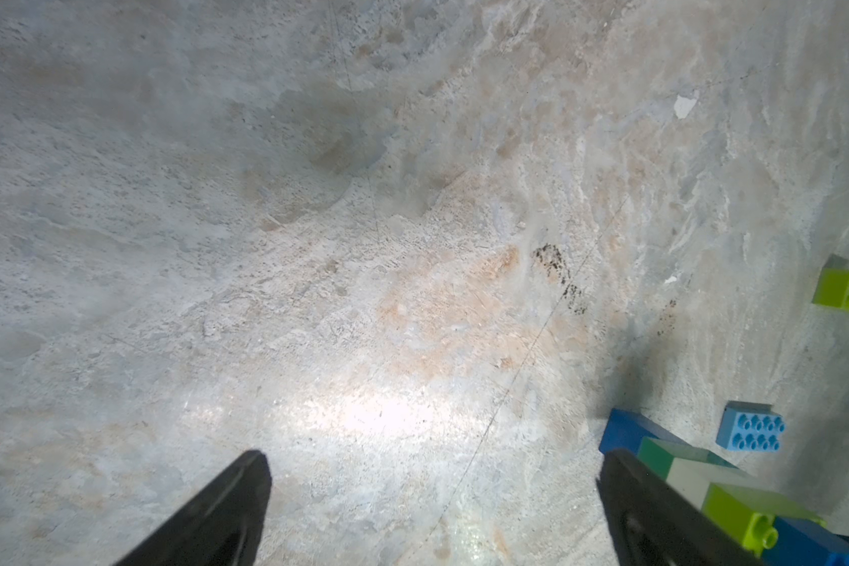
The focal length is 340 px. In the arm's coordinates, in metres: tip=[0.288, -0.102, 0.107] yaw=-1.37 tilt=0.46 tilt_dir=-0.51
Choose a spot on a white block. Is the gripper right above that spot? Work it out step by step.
White block: pixel (689, 479)
Going straight down, the gripper lands at: (380, 342)
Offset right in the picture ~ 0.155 m
Offset up in the picture ~ -0.065 m
Picture right, in the arm's axes = (cos(yaw), sin(yaw)) = (cos(-1.37), sin(-1.37)) = (0.199, -0.980)
Picture up, in the arm's axes = (-sin(yaw), cos(yaw)) = (0.980, 0.199)
Move = offset right * picture right + offset up * picture up = 0.155 * (0.199, -0.980) + (-0.065) * (0.980, 0.199) = (-0.033, -0.165) m
Target = tip + move = (0.288, -0.102) + (-0.033, -0.165) = (0.255, -0.267) m
Length of the move = sqrt((-0.033)**2 + (-0.165)**2) = 0.168 m
Lined up (within 0.02 m)? 0.168 >= 0.02, so no
